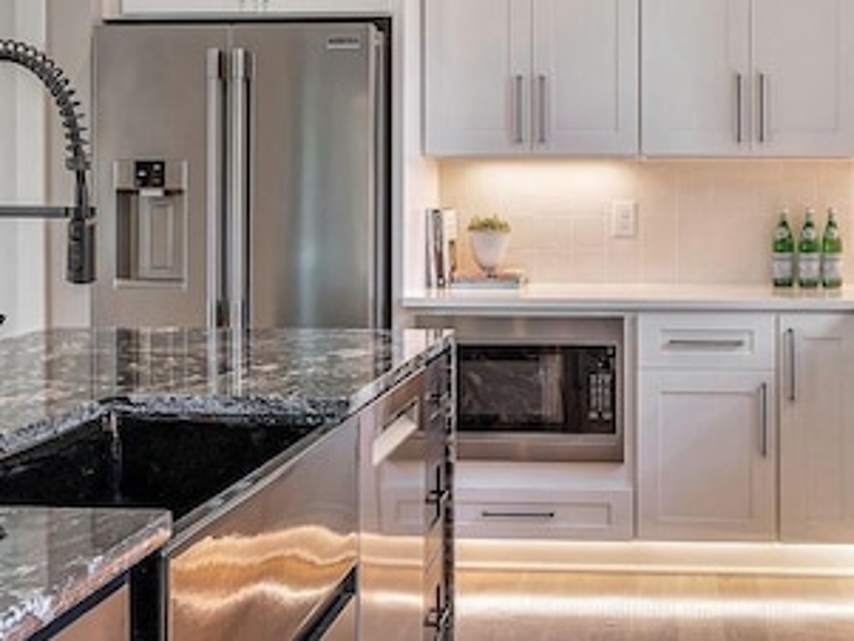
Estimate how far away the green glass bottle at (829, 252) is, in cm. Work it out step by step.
Edge pixels: (831, 210), (831, 293)
True size ≈ 28.2 cm
Size in the image = 293 − 210 = 83 px
Focal length ≈ 1310 px
Depth = focal length × true size ÷ size in the image = 1310 × 28.2 ÷ 83 = 445.1 cm
